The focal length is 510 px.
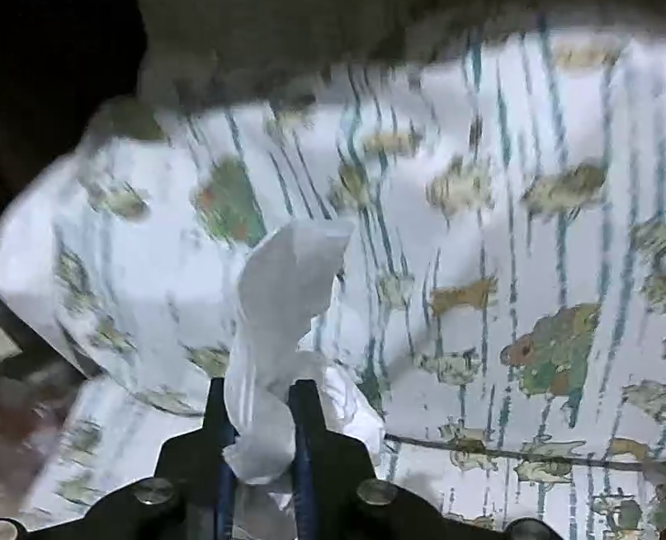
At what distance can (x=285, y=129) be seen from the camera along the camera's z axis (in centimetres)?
35.7

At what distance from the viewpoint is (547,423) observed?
0.341 metres

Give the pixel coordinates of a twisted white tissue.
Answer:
(282, 307)

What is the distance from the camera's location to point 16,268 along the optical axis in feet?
1.339

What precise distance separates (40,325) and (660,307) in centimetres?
52.1

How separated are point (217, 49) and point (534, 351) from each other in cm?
51.0

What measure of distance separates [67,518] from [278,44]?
55.8 centimetres

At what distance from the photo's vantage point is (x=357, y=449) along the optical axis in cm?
9.7

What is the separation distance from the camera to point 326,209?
37.3 centimetres

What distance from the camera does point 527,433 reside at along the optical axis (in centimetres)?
35.2

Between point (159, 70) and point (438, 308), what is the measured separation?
50.2 cm

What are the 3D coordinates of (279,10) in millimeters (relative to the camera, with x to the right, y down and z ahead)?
(-58, -321, 567)

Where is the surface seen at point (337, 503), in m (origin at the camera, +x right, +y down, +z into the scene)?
(0.002, 0.040, 0.081)

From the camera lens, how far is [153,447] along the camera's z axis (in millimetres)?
455

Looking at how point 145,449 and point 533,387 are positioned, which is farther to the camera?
point 145,449

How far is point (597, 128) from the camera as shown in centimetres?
23.3

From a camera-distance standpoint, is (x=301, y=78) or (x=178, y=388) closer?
(x=301, y=78)

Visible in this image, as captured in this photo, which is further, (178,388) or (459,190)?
(178,388)
